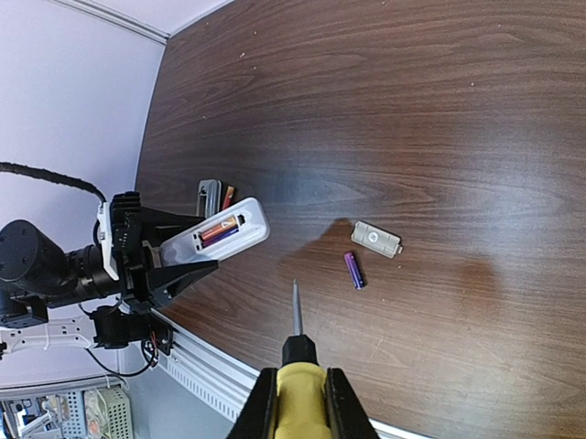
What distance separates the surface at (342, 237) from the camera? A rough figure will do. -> Around 37 cm.
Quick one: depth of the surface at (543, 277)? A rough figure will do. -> It's about 23 cm away.
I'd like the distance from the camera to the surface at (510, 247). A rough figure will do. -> That's 26 cm.
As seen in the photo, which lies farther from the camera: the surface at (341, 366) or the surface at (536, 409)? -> The farther one is the surface at (341, 366).
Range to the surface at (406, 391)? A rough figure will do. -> Looks like 30 cm.
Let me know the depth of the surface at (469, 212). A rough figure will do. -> Somewhere near 29 cm.
